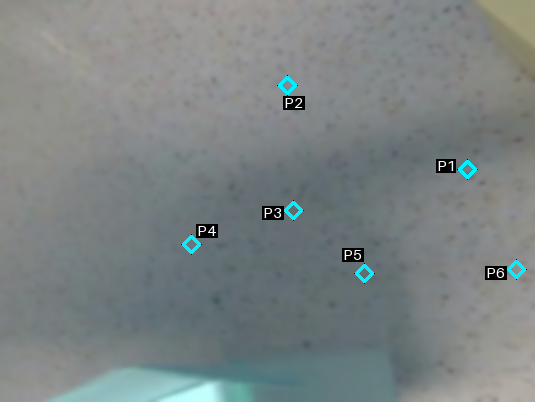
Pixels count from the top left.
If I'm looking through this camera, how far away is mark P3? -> 37.2cm
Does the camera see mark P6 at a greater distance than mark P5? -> No
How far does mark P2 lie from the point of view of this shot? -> 40.3cm
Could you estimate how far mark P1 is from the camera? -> 31.6cm
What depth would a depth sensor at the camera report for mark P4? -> 41.3cm
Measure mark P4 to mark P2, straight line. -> 11.9cm
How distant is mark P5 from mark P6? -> 7.9cm
